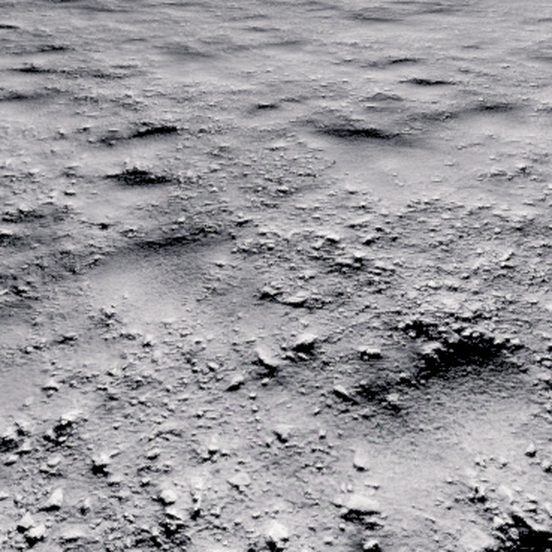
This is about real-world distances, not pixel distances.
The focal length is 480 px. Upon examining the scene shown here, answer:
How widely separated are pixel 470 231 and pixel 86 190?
3381mm

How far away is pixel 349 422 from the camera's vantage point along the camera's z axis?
97.2 inches

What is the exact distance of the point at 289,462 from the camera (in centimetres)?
235

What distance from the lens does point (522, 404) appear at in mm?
2433

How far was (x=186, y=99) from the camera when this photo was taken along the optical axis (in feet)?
19.8

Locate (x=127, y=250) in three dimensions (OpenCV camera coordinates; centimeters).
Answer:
(-113, -22, 375)

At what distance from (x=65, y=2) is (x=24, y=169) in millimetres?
8318

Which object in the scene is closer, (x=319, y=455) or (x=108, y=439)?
(x=319, y=455)

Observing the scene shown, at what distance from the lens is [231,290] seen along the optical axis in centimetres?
330

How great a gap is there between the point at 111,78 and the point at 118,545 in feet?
21.0

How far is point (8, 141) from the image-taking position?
17.4 feet

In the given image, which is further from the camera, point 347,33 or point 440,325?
point 347,33

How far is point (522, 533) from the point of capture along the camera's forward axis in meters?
2.02

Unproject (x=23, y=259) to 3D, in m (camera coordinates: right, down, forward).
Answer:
(-1.90, -0.15, 3.72)

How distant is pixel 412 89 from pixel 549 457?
509 centimetres

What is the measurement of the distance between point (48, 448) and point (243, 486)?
3.28ft

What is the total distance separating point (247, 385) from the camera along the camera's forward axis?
8.87 feet

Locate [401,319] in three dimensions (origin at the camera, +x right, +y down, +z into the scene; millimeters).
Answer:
(772, 250, 2943)

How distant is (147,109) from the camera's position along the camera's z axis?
19.1 feet

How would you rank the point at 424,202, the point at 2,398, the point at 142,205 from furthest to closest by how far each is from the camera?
the point at 142,205 > the point at 424,202 > the point at 2,398

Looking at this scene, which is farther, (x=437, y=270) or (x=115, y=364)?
(x=437, y=270)

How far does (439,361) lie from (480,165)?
8.15 ft

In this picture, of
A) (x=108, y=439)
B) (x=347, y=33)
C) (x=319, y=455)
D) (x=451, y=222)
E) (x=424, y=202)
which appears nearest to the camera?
(x=319, y=455)
